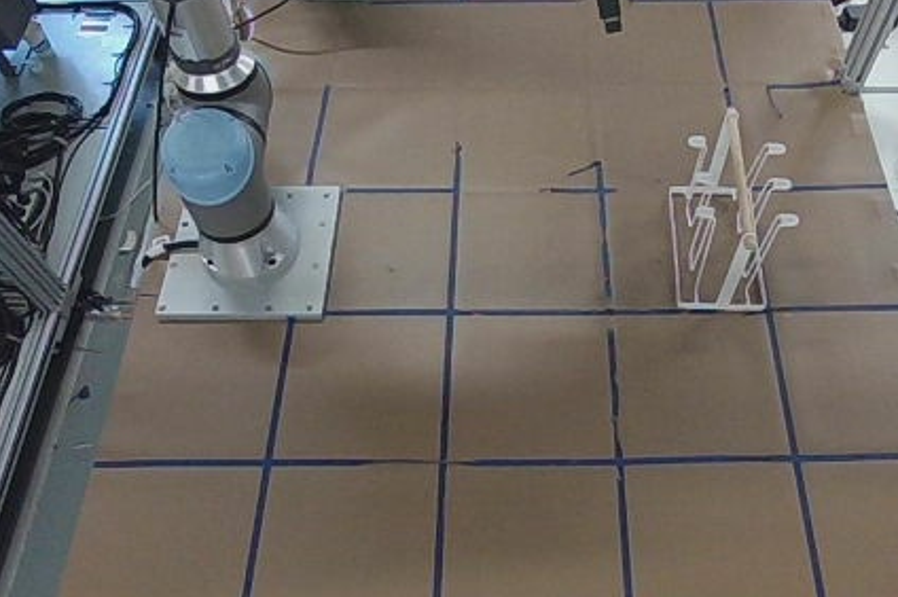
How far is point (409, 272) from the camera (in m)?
1.22
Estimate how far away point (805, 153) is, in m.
1.33
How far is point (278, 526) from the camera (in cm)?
102.3
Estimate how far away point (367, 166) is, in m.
1.33
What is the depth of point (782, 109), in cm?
138.9
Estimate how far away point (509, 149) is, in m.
1.34
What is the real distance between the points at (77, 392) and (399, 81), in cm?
124.8
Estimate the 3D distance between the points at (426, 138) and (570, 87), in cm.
28.2
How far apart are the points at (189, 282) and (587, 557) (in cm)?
72.3
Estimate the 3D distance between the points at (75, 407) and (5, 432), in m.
0.21
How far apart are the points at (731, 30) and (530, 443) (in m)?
0.94
